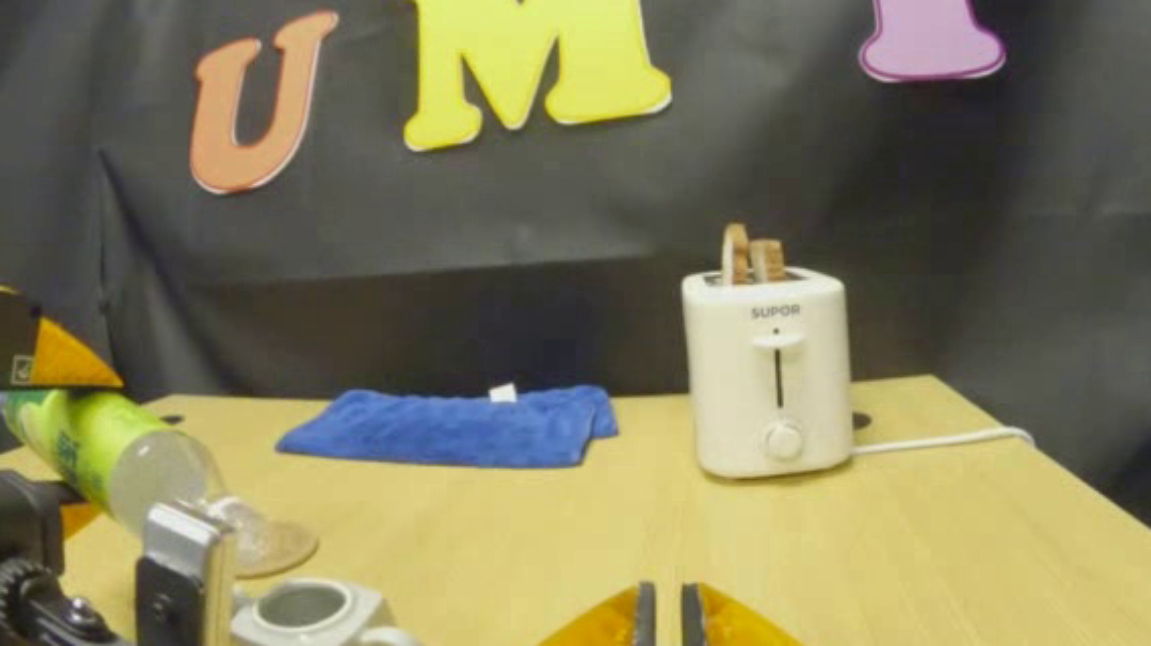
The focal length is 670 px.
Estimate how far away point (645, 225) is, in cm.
75.1
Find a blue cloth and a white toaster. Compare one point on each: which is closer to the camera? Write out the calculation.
Blue cloth: at (380, 428), depth ≈ 67.5 cm
White toaster: at (766, 328), depth ≈ 49.0 cm
Depths: 49.0 < 67.5
Answer: white toaster
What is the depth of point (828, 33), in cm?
62.8
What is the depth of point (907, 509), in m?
0.429
